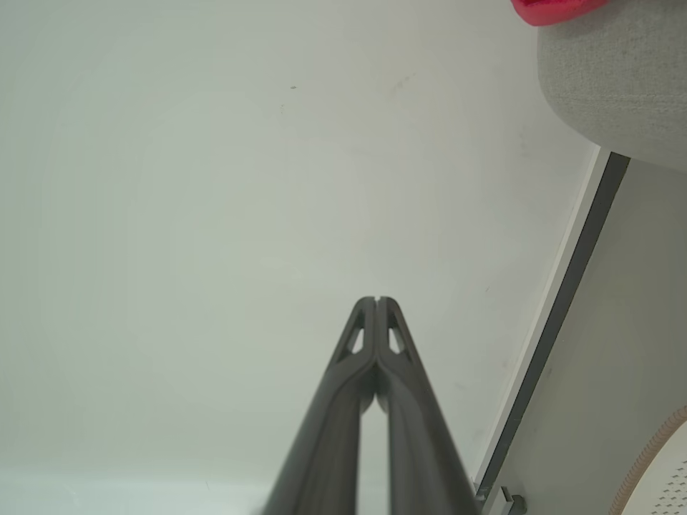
Q1. Say the depth of the spot at column 80, row 212. (Unit: inches) No need to be exact. Reply in plain English.
A1. The z-distance from the camera to the spot at column 80, row 212 is 26 inches.

Q2. What's the z-distance of the spot at column 563, row 244 from the camera, in inches? No need to be exact. Reply in plain English.
A2. From the lens, the spot at column 563, row 244 is about 26 inches away.

Q3. In this picture, how far from the camera is the spot at column 553, row 118, in inches? No need to be exact. Reply in plain English.
A3. The z-distance from the camera to the spot at column 553, row 118 is 22 inches.

Q4. Who's farther from the camera here, the spot at column 498, row 300 or the spot at column 648, row 383? Reply in plain English.
A4. Comparing how far the spot at column 498, row 300 and the spot at column 648, row 383 are from the camera, the farther is the spot at column 498, row 300.

Q5. Compute the depth of the spot at column 76, row 55 in camera coordinates. (Unit: inches) No need to be exact. Reply in plain English.
A5. By my estimate, the spot at column 76, row 55 is 22 inches from the camera.

